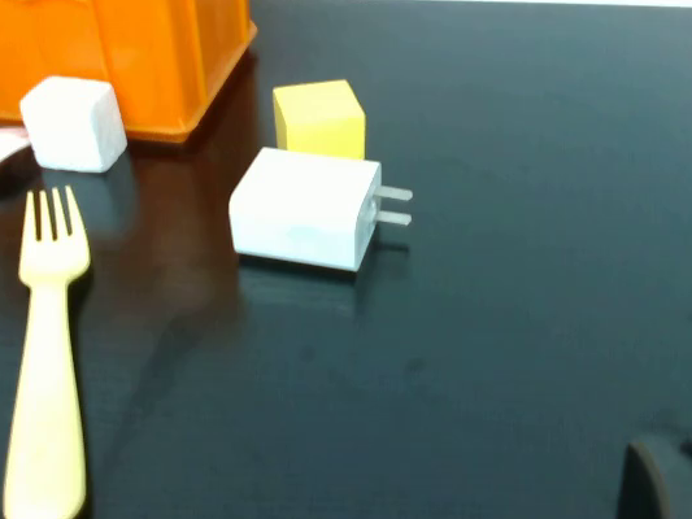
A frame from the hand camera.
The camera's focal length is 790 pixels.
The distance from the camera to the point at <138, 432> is 0.258 m.
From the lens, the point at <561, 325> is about 0.293 m away.
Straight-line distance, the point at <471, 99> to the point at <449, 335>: 0.184 m.
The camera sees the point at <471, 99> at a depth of 0.430 m.
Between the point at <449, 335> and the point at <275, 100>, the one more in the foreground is the point at <449, 335>.
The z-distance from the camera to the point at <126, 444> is 0.255 m.
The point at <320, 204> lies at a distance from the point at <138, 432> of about 0.109 m.
